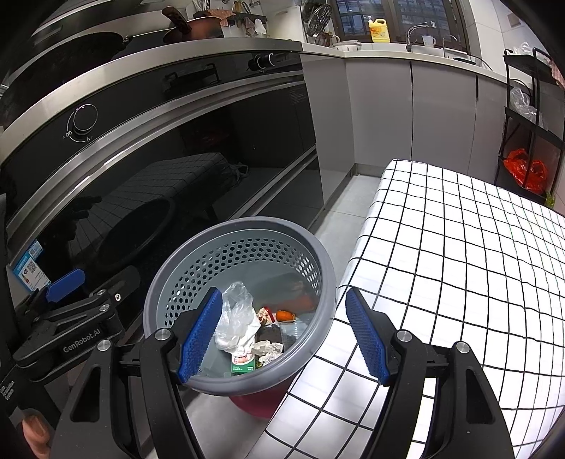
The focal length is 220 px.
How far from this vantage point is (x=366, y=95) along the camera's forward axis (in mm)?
905

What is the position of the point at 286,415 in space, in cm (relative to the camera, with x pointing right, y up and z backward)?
(0.2, -16.2, -15.3)

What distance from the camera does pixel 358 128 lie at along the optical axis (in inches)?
41.92

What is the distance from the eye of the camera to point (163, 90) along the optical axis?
0.264 metres

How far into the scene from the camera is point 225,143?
42.3cm

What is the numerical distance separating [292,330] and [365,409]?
0.961 ft

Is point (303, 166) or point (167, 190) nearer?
point (167, 190)

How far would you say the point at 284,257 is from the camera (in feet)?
1.197

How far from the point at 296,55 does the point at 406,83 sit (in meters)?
0.630

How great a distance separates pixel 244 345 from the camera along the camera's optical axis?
15.55 inches

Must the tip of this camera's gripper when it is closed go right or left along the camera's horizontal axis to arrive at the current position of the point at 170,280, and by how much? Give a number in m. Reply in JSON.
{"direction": "left", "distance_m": 0.184}

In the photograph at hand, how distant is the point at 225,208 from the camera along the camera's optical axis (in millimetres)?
476

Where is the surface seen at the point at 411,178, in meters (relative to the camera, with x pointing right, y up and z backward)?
(0.275, 0.133, -0.394)

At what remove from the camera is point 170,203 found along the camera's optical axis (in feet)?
1.174

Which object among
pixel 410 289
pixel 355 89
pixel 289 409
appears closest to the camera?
pixel 289 409

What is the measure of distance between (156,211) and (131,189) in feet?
0.211

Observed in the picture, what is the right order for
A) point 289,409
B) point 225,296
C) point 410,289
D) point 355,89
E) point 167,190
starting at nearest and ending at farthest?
point 289,409, point 410,289, point 167,190, point 225,296, point 355,89

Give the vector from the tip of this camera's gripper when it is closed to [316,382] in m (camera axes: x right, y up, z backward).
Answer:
(0.031, -0.099, -0.045)

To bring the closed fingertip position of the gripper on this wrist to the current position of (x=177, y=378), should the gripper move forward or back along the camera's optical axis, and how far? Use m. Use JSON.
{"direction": "back", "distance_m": 0.072}

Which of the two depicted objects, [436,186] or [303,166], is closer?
[436,186]

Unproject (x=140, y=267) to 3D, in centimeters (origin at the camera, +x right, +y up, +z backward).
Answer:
(-26.1, -4.8, -33.1)

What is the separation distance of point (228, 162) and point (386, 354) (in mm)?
465

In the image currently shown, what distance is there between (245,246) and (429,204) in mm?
344

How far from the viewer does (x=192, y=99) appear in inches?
12.43

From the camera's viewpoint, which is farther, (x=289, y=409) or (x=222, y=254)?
(x=222, y=254)

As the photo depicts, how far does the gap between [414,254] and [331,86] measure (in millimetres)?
855

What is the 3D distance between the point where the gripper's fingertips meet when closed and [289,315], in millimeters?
374
